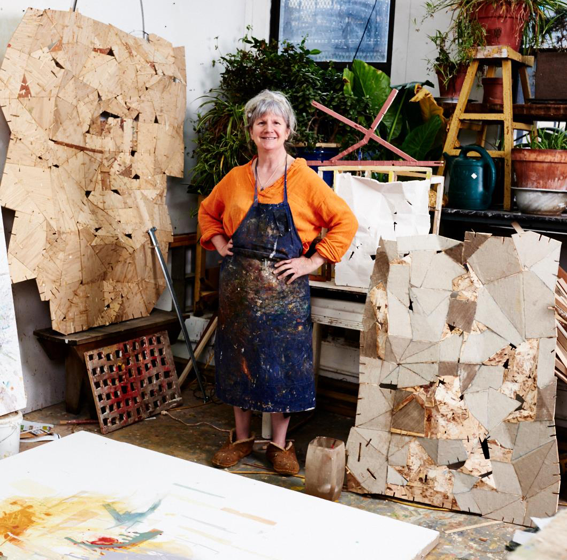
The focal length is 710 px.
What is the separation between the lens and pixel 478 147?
3.56 meters

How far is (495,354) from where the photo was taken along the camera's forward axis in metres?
2.75

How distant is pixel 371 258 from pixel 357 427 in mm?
779

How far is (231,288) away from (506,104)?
1749mm

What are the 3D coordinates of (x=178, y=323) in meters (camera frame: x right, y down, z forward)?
(-0.61, 0.25, 4.13)

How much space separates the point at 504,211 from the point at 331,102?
1064 millimetres

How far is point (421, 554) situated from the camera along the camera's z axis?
5.64ft

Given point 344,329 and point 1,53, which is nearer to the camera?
point 1,53

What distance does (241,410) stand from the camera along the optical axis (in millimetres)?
3262

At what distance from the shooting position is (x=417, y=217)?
10.2 feet

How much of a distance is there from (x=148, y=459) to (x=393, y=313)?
1.18m

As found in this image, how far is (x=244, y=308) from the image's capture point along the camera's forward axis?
304 centimetres

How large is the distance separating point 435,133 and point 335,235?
113 centimetres

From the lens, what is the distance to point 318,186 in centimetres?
295

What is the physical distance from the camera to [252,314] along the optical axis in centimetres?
302

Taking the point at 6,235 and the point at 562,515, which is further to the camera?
the point at 6,235

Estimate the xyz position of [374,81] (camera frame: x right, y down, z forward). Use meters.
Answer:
(0.49, -1.09, 3.86)

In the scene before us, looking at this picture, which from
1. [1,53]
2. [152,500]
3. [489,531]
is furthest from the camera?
[1,53]

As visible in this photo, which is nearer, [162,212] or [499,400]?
[499,400]

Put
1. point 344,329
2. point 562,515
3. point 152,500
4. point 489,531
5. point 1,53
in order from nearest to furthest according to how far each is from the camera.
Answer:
point 562,515 → point 152,500 → point 489,531 → point 1,53 → point 344,329

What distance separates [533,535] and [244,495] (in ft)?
3.18

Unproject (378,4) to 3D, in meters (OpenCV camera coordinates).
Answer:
(0.58, -1.68, 4.31)

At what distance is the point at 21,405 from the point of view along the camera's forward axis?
3.03 metres
